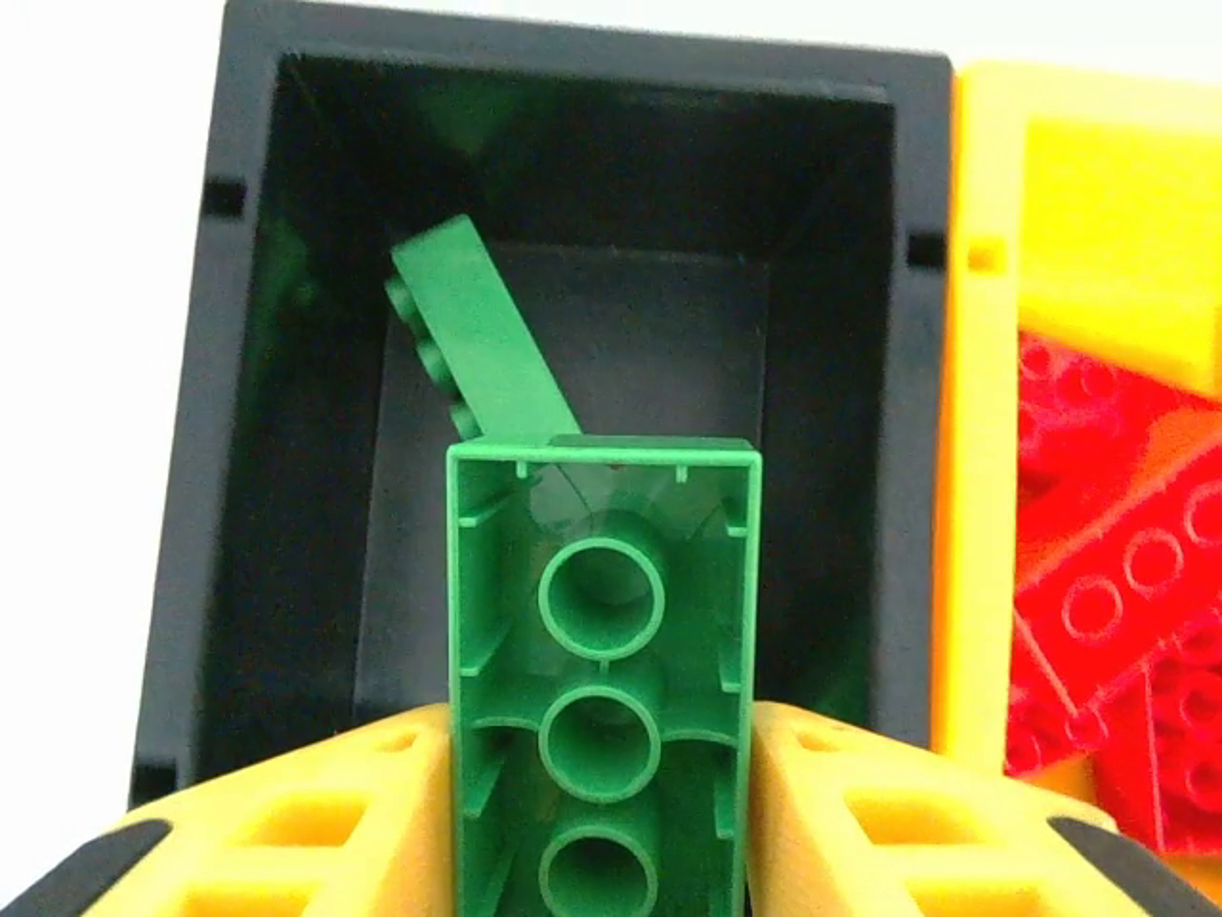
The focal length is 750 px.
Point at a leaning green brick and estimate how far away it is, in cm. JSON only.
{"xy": [480, 344], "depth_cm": 16.0}
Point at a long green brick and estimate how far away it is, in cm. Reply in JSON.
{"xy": [602, 633], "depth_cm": 8.5}
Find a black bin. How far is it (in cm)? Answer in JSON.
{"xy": [575, 39], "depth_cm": 12.0}
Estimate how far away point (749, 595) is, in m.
0.078
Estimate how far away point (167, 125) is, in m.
0.196
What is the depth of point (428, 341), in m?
0.167
